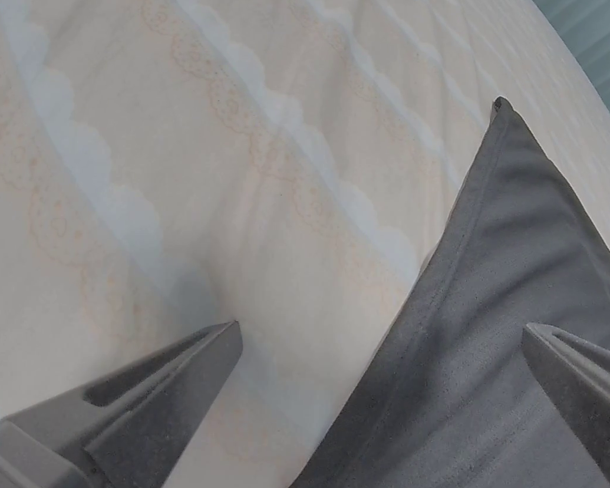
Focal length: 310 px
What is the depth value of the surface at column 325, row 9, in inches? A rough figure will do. 6 in.
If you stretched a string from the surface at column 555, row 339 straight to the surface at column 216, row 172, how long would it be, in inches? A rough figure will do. 5 in.
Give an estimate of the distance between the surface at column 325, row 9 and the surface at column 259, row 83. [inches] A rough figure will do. 3 in.
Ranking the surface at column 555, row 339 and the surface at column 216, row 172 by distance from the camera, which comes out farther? The surface at column 216, row 172.
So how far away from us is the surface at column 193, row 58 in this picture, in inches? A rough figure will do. 5 in.
